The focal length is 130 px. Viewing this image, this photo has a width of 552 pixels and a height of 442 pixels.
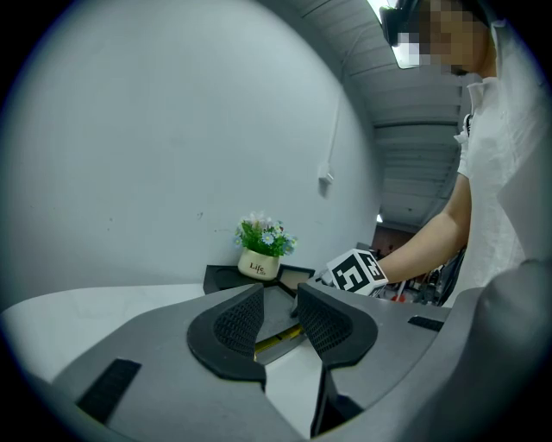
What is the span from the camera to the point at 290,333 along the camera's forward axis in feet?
0.850

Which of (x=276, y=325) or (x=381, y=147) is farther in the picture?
(x=381, y=147)

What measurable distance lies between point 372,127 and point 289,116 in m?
1.552

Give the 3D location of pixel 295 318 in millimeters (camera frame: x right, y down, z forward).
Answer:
(41, 230, 261)

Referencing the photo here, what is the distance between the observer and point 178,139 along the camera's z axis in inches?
10.28

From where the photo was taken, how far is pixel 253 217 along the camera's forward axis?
0.395 metres

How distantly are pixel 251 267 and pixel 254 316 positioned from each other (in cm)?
28.9

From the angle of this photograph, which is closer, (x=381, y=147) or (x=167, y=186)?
(x=167, y=186)

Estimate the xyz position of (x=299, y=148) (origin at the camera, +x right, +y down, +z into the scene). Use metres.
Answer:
(0.097, -0.320, 0.534)

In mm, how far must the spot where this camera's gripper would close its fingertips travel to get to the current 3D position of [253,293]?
37

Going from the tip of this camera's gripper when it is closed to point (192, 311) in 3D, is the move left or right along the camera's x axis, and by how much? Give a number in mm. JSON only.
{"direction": "left", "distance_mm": 54}

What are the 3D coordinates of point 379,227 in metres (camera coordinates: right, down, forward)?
(3.921, 0.262, 4.274)

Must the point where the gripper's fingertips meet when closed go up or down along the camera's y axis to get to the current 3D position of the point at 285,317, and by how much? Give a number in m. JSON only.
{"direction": "down", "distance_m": 0.168}

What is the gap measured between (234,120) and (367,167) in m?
1.414

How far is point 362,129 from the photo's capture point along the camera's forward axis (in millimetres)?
1002

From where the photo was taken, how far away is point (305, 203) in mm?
621

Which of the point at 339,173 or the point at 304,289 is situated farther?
the point at 339,173

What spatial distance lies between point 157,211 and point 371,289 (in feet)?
1.562

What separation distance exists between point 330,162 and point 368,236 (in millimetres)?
1527

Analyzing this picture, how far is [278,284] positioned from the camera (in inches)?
15.30

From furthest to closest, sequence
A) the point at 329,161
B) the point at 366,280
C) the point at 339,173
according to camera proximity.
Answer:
the point at 339,173, the point at 329,161, the point at 366,280

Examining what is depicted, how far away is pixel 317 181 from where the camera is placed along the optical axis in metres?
0.655

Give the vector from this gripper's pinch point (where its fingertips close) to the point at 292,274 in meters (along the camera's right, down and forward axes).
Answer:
(0.048, 0.154, 0.363)

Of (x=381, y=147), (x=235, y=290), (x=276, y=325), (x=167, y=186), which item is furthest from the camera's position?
(x=381, y=147)

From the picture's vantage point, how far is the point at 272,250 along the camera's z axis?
35.5 centimetres

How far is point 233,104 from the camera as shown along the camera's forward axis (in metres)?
0.324

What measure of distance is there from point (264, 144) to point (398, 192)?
353.3 centimetres
